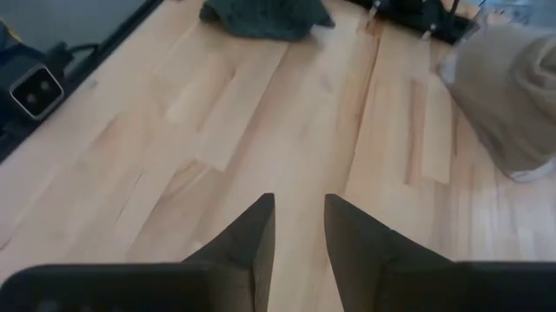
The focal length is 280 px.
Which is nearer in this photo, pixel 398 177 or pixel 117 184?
pixel 117 184

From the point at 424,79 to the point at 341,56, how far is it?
14.4 cm

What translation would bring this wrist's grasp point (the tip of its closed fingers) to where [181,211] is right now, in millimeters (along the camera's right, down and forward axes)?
(-107, 35, 175)

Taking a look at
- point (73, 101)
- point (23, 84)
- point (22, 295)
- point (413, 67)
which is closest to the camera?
point (22, 295)

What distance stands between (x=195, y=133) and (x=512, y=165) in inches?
17.04

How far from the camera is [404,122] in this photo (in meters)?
0.405

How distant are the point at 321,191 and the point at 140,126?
21.9 centimetres

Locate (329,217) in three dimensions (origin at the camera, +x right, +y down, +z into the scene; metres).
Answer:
(0.018, 0.020, 0.097)

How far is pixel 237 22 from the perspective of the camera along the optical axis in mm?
409

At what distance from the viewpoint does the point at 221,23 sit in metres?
0.419

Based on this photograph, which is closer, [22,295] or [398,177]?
[22,295]

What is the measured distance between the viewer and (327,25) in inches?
17.17

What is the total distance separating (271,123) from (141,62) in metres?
0.183

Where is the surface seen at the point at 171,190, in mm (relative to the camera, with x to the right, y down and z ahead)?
(-109, 34, 292)

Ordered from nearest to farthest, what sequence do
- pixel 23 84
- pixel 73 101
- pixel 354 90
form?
pixel 23 84 < pixel 73 101 < pixel 354 90

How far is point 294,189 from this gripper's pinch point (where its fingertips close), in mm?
213

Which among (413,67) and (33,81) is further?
(413,67)

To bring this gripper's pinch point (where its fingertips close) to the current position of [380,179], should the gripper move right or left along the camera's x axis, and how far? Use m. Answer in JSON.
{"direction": "right", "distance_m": 0.118}

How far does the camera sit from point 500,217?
1.193 feet

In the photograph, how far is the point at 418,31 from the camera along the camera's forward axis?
20.30 inches

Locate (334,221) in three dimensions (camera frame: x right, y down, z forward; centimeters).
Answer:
(1.9, 2.1, 9.1)

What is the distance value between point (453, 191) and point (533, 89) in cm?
15.6

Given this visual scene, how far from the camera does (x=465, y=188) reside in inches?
14.71

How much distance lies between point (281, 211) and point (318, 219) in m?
0.042

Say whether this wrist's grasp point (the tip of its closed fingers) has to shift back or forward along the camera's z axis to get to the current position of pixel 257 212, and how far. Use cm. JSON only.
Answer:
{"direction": "back", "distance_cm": 2.2}

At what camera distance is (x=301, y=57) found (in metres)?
0.423

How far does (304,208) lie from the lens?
1.027 ft
